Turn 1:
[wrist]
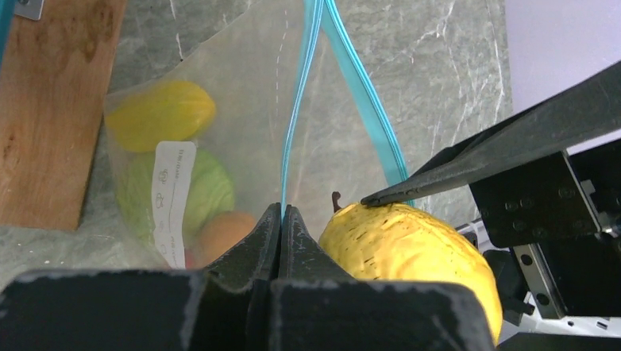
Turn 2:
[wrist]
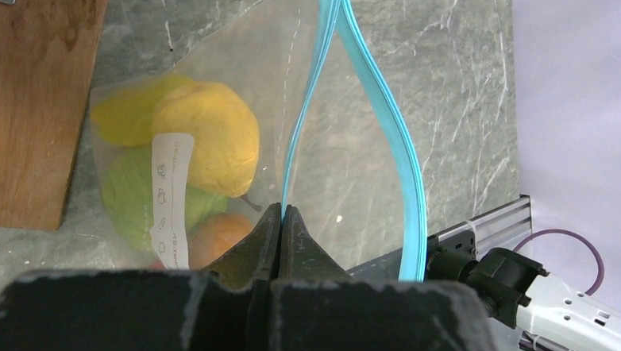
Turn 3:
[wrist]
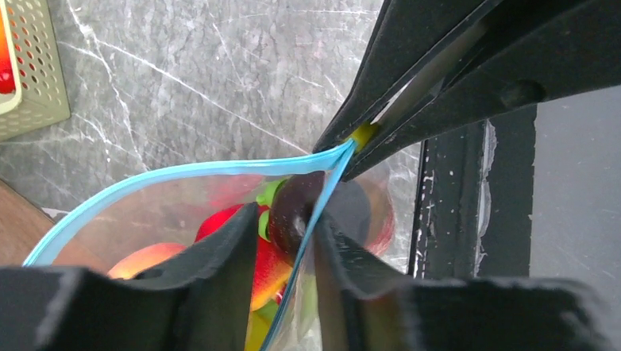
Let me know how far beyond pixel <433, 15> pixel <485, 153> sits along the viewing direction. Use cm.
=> 30
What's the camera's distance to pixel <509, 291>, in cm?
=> 3
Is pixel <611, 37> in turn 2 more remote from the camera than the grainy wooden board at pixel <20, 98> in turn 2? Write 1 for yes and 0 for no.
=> 1
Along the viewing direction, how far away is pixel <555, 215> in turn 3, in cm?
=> 37
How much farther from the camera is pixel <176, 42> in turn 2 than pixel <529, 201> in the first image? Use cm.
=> 16
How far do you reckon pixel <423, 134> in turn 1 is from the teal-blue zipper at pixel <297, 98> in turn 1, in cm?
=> 23
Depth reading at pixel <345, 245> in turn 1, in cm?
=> 14
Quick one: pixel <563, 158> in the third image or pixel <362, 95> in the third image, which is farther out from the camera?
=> pixel <563, 158> in the third image
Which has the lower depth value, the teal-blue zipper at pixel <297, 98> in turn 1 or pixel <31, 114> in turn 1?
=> pixel <31, 114> in turn 1
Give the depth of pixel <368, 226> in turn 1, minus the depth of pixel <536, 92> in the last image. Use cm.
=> 6
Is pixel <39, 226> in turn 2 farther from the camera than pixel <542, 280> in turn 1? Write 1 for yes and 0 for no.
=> 1
